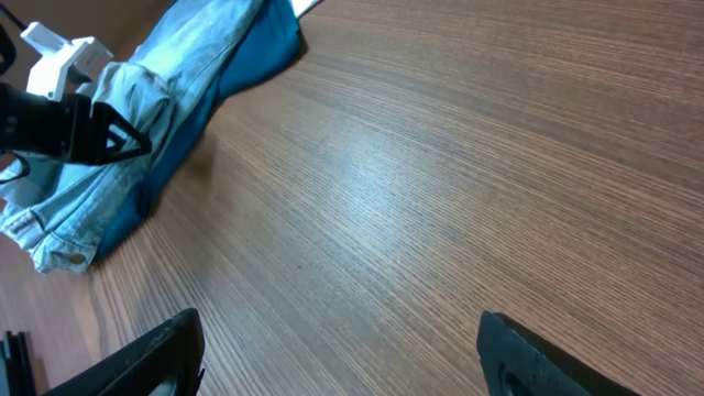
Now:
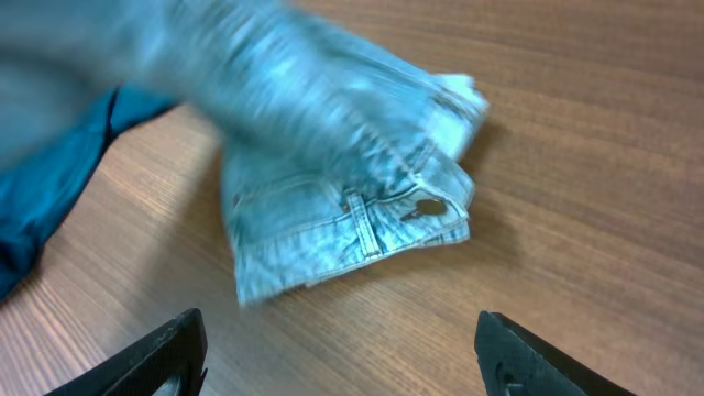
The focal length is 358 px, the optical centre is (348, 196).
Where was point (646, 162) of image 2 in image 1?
out of view
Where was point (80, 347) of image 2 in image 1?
[189, 291]
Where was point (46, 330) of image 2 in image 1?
[162, 272]
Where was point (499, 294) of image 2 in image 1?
[657, 299]
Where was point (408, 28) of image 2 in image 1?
out of view
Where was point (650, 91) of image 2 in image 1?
out of view
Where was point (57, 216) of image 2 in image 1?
[173, 170]
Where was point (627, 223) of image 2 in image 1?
out of view
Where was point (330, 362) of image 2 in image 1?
[437, 344]
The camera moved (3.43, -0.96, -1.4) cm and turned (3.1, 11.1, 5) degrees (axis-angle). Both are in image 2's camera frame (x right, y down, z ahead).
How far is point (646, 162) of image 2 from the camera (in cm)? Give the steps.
Match in image 1: out of view, so can't triangulate
Depth by eye ≈ 23.9 cm
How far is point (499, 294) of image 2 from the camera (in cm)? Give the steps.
Match in image 1: (657, 299)
Lens distortion: small
Without the rotation = (657, 299) rotated by (-3.1, -11.1, -5) degrees = (563, 284)
Disparity in x = 563 − 499 = 64 px
Pixels from centre = 563 − 348 = 215 px
Depth = (focal length × move right − pixels from centre × move ahead) / disparity = (358 × 3.43 − 215 × (-1.4)) / 64 = (1227.94 − (-301)) / 64 = 1528.94 / 64 = 23.9 cm
